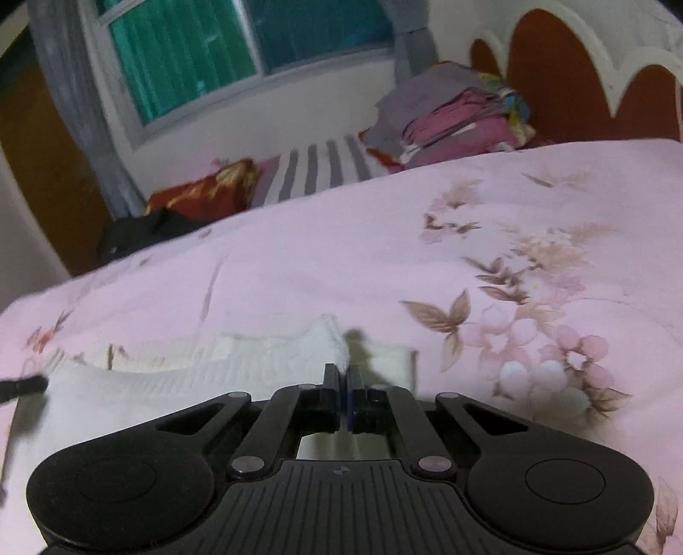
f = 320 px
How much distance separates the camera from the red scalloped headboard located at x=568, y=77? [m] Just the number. 0.653
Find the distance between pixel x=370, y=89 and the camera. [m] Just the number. 1.419
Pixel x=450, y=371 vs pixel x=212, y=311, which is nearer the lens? pixel x=450, y=371
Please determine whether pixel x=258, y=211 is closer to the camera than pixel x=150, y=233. Yep.
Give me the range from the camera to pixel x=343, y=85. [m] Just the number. 1.396
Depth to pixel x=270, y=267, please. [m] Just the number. 0.282
